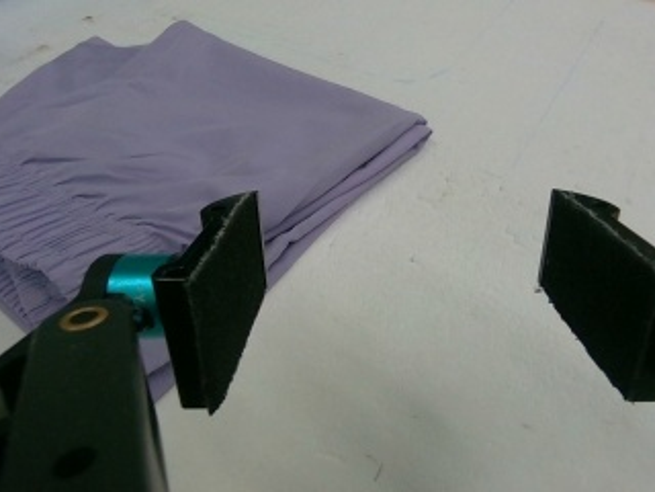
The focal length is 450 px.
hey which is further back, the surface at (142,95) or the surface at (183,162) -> The surface at (142,95)
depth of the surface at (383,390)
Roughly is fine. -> About 16cm
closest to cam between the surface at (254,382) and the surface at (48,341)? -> The surface at (48,341)
